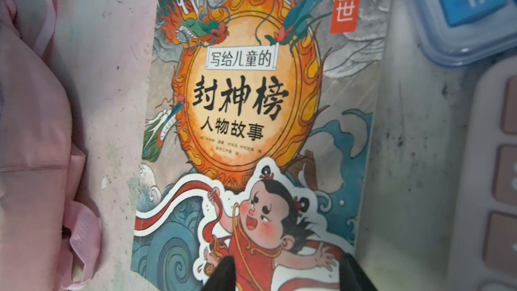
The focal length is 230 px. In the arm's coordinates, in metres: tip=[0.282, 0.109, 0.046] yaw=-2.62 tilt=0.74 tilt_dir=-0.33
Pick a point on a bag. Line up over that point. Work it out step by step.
Bag: at (17, 159)
Where the gripper would land: (312, 240)
Offset right in the image ~ -0.241 m
Offset up in the image ~ 0.040 m
Image right, in the arm's axes = (cos(yaw), sin(yaw)) = (cos(-2.62), sin(-2.62)) = (-0.867, -0.498)
Image up, in the arm's axes = (-sin(yaw), cos(yaw)) = (0.498, -0.867)
Move = offset right * image right + offset up * image up = -0.241 * (-0.867, -0.498) + 0.040 * (0.498, -0.867) = (0.229, 0.085) m
Goal = tip + move = (0.282, 0.109) + (0.229, 0.085) = (0.511, 0.194) m
Distance to move = sqrt(0.229**2 + 0.085**2) = 0.244 m
Already lined up (within 0.02 m)? 0.244 >= 0.02, so no
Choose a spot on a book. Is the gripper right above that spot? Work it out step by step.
Book: at (272, 12)
Where the gripper would land: (312, 240)
Offset right in the image ~ -0.023 m
Offset up in the image ~ 0.123 m
Image right, in the arm's axes = (cos(yaw), sin(yaw)) = (cos(-2.62), sin(-2.62)) = (-0.867, -0.498)
Image up, in the arm's axes = (-sin(yaw), cos(yaw)) = (0.498, -0.867)
Move = offset right * image right + offset up * image up = -0.023 * (-0.867, -0.498) + 0.123 * (0.498, -0.867) = (0.081, -0.095) m
Goal = tip + move = (0.282, 0.109) + (0.081, -0.095) = (0.363, 0.014) m
Distance to move = sqrt(0.081**2 + (-0.095)**2) = 0.125 m
Lined up (within 0.02 m)? 0.125 >= 0.02, so no
